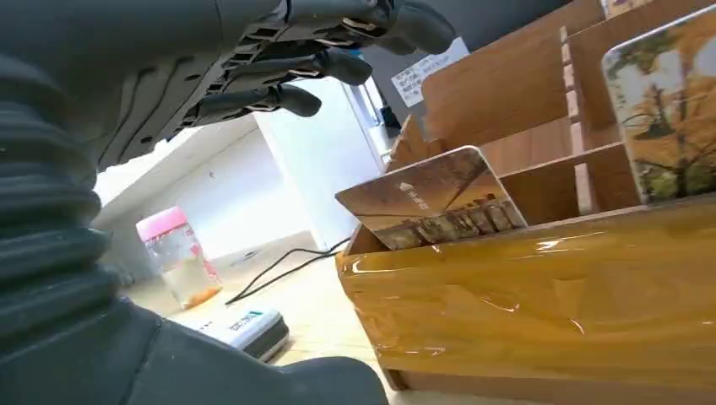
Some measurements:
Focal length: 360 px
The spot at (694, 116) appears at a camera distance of 70 mm.
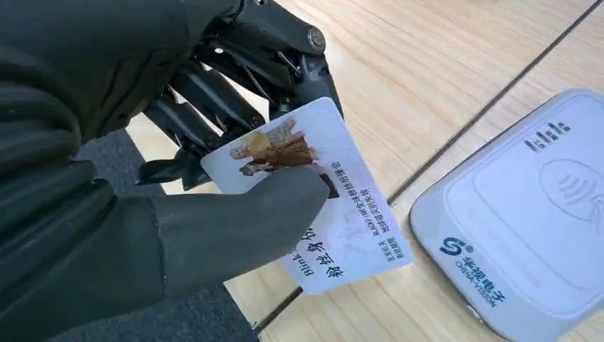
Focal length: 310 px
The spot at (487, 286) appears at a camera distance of 137 mm.
